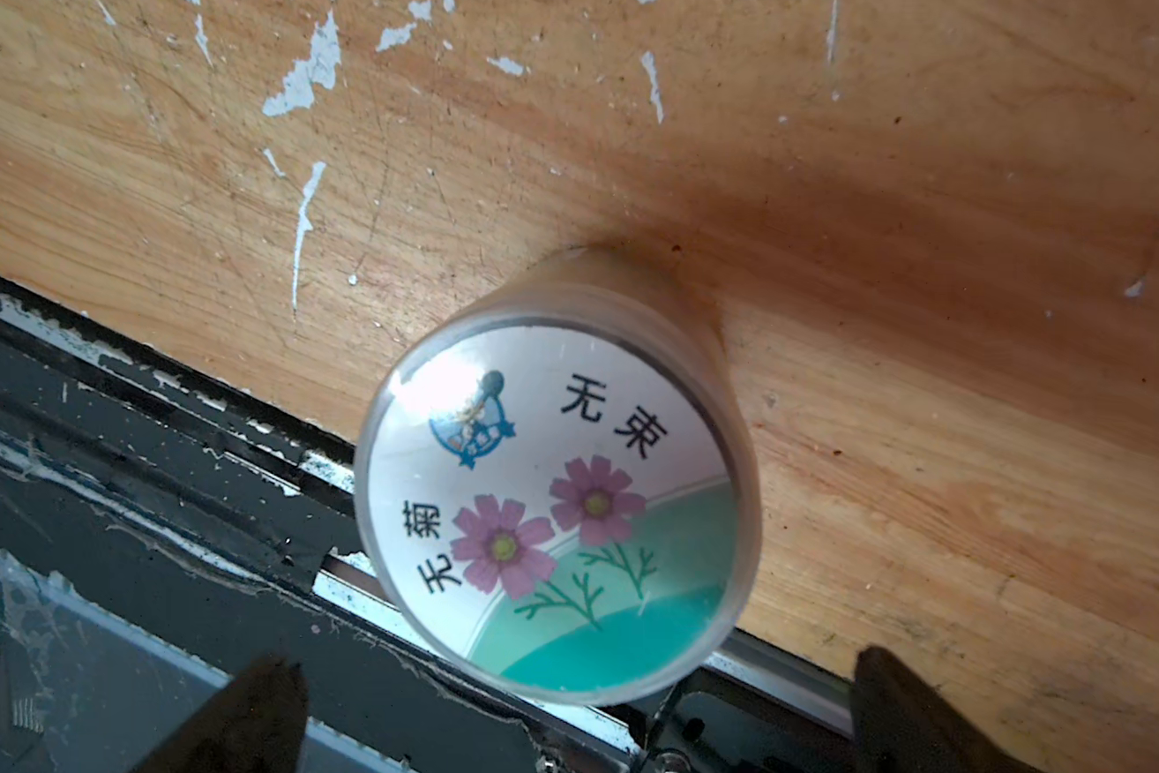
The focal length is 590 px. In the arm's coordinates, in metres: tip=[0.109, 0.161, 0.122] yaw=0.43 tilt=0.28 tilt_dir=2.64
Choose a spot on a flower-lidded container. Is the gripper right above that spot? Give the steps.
Flower-lidded container: at (557, 506)
Spot straight below the gripper: (597, 582)
Error right in the image ≈ -0.008 m
Error up in the image ≈ 0.015 m
Image right, in the arm's axes = (cos(yaw), sin(yaw)) = (cos(0.43), sin(0.43)) = (0.909, 0.417)
Image up, in the arm's axes = (-sin(yaw), cos(yaw)) = (-0.417, 0.909)
Move = error right · image right + error up · image up = -0.008 · (0.909, 0.417) + 0.015 · (-0.417, 0.909) = (-0.014, 0.010) m
Target = tip + move = (0.109, 0.161) + (-0.014, 0.010) = (0.095, 0.171) m
Distance to move = √((-0.014)² + 0.010²) = 0.017 m
Lined up (within 0.02 m)? 0.017 < 0.02, so yes
